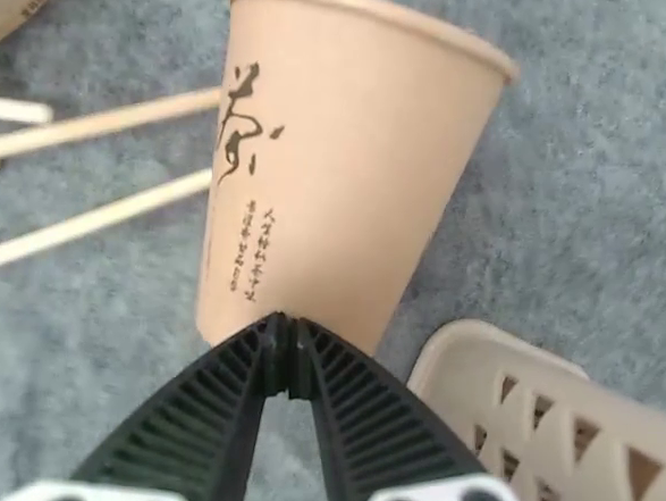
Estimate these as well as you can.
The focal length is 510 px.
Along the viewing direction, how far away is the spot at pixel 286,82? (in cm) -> 11.1
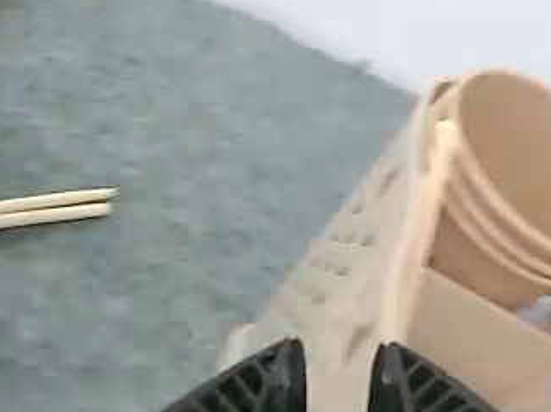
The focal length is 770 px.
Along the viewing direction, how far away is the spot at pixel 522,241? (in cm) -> 21.6
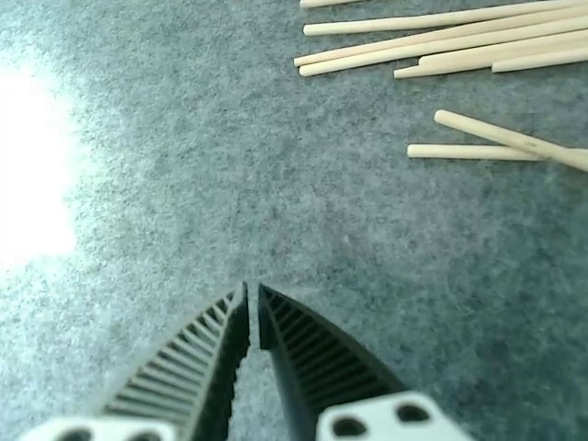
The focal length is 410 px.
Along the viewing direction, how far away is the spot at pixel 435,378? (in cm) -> 14.5
